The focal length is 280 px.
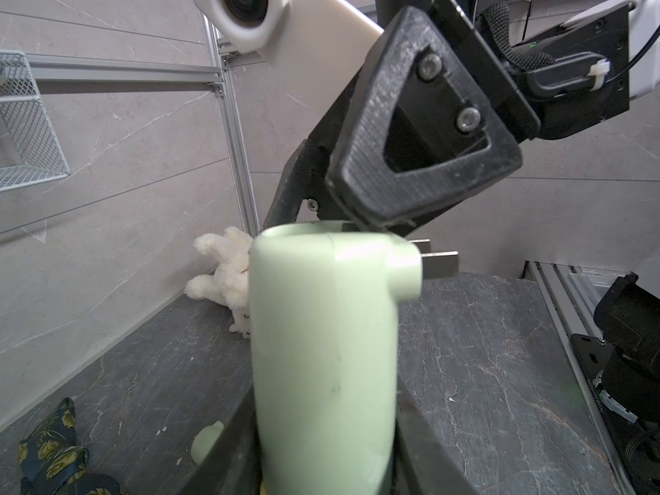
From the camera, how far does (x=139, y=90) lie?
0.53m

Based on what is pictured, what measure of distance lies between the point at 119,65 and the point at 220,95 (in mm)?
264

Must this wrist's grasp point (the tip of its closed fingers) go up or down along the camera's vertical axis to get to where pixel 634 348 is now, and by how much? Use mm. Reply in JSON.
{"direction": "down", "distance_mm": 48}

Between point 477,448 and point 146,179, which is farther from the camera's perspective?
point 146,179

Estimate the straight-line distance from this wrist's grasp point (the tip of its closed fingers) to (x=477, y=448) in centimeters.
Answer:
32.6

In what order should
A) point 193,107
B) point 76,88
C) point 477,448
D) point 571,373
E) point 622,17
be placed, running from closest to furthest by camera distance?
point 622,17, point 477,448, point 571,373, point 76,88, point 193,107

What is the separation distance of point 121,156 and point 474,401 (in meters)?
0.69

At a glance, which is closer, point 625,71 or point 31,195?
point 625,71

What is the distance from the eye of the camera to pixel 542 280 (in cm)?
57.7

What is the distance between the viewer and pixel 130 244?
21.31 inches

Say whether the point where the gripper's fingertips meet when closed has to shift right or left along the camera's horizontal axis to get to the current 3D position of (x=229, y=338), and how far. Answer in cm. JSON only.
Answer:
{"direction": "left", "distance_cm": 17.7}

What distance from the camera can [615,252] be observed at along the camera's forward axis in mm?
573

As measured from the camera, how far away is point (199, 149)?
0.67 m

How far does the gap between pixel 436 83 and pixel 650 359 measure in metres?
0.37

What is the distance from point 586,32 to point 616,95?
41 millimetres

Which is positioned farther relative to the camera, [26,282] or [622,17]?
[26,282]

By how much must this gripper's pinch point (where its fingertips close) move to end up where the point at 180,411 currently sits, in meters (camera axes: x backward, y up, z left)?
(-0.288, -0.162, 0.205)

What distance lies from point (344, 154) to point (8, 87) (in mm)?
488

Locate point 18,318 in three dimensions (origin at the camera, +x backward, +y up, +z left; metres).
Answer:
(-0.405, -0.097, 0.458)

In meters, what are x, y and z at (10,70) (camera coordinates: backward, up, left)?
(-0.310, 0.194, 0.373)

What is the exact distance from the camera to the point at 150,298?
58.5 centimetres

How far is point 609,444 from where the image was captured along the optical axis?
0.32 meters

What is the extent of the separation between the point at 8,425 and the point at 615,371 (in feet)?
2.59

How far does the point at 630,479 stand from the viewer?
0.29 meters

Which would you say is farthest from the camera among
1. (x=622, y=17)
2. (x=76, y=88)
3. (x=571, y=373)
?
(x=76, y=88)

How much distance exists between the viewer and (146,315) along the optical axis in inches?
22.49

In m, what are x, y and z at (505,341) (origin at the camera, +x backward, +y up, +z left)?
(-0.448, -0.139, -0.278)
